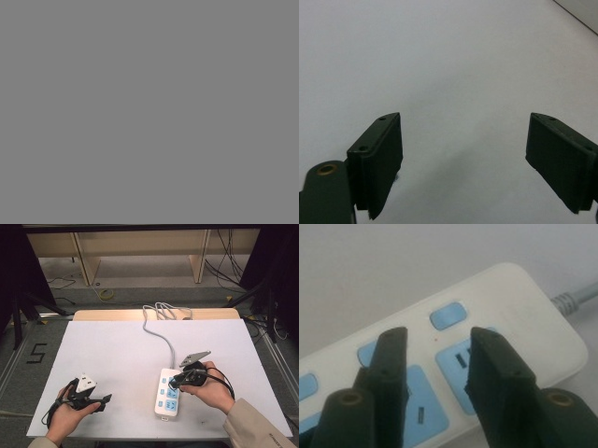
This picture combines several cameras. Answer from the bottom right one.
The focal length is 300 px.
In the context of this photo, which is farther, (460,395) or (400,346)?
(460,395)

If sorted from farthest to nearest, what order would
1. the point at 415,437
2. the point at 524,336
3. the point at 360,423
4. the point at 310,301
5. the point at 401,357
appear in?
1. the point at 310,301
2. the point at 524,336
3. the point at 415,437
4. the point at 401,357
5. the point at 360,423

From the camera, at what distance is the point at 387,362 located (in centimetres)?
8.0

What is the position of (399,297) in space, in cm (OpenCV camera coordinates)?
(-3.4, -2.5, 19.5)

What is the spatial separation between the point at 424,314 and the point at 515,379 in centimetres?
9.1

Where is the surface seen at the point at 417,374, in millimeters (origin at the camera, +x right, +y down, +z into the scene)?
(-15, 18, 143)

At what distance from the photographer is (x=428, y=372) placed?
14.4cm

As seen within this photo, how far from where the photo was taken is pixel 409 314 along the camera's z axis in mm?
157

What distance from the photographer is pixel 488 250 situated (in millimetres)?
210

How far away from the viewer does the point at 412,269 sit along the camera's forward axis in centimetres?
20.4

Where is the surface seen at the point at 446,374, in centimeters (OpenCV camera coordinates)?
(-0.1, 1.8, 14.3)

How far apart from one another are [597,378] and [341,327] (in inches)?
6.09

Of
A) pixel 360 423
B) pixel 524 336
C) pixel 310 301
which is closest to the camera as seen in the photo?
pixel 360 423

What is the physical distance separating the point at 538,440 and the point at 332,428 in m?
0.045

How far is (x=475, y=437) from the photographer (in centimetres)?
16.1

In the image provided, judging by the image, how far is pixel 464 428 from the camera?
13.4cm

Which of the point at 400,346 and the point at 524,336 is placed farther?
the point at 524,336

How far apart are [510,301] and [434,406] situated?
2.66 inches

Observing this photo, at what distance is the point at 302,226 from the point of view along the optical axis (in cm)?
22.2

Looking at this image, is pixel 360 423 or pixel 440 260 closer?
pixel 360 423

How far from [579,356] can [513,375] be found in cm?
8.7

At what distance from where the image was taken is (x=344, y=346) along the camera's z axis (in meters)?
0.150

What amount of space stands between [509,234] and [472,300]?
0.083 m
